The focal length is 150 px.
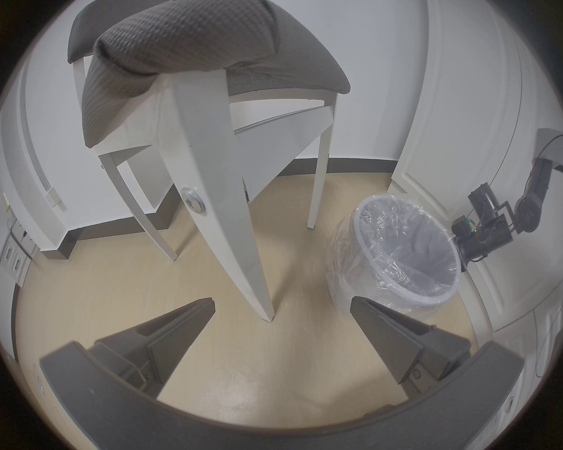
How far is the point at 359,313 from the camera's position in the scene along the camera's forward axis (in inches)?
3.04

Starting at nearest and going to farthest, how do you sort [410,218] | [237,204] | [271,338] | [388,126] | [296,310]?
[237,204]
[410,218]
[271,338]
[296,310]
[388,126]

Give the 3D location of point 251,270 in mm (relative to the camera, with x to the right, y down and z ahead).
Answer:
(-25, 38, 124)

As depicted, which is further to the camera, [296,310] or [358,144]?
[358,144]

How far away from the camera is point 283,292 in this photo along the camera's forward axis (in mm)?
385

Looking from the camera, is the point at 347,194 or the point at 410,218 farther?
the point at 347,194

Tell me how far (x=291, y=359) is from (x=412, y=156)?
839 mm

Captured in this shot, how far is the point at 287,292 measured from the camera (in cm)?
38.5

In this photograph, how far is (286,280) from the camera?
409 millimetres

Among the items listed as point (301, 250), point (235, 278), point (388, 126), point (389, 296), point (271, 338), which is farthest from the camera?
point (388, 126)

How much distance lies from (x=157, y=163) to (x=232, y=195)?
663 millimetres

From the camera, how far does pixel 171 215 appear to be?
0.56 metres

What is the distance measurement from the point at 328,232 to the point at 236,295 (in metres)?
0.37

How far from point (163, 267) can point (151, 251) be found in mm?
109

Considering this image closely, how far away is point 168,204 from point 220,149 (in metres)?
0.67

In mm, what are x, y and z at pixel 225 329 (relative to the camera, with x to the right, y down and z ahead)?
(-137, 257, 315)

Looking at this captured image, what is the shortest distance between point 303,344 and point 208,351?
0.23 m

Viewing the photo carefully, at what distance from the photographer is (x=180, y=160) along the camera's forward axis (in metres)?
0.05

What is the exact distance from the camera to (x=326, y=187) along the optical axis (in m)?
0.72

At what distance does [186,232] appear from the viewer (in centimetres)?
52.2

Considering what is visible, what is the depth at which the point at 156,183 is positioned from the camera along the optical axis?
476mm

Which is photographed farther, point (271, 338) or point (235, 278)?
point (271, 338)

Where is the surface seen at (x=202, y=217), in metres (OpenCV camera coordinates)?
(-0.041, -0.004, 0.073)
